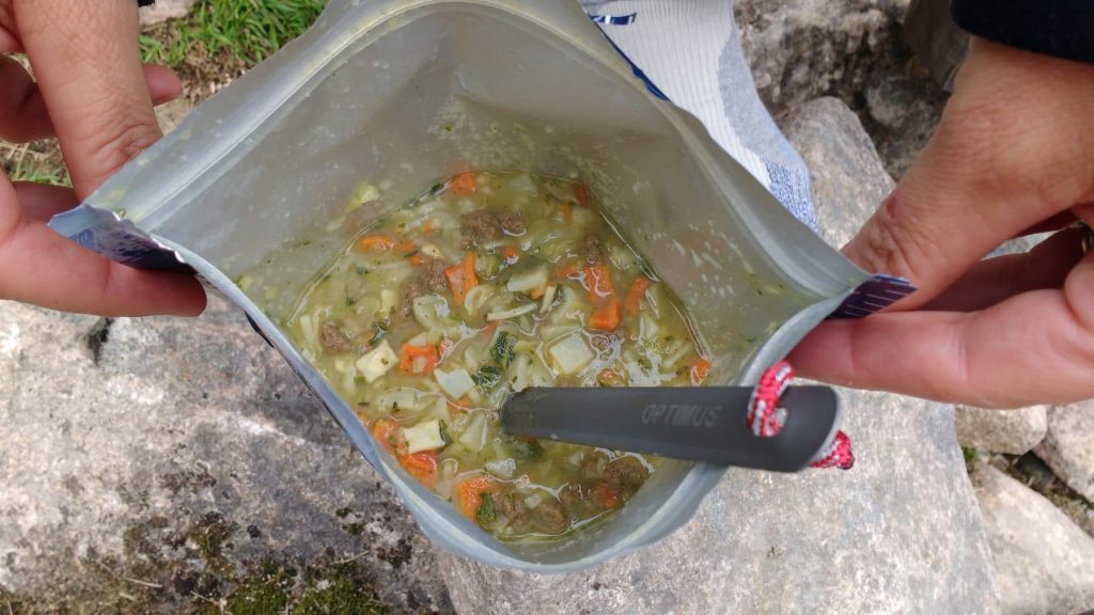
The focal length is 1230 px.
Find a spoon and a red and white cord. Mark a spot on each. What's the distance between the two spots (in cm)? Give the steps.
Spoon: at (678, 423), depth ≈ 26.9 cm
Red and white cord: at (777, 415), depth ≈ 25.0 cm
Offset in the image plane ≈ 1.8 cm
Depth offset = 26.9 - 25.0 = 1.9 cm
Straight-line distance = sqrt(offset in the image plane^2 + depth offset^2) = sqrt(1.8^2 + 1.9^2) = 2.6 cm
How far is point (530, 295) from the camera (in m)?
0.390
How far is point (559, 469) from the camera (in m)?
0.370
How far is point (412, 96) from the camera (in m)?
0.366
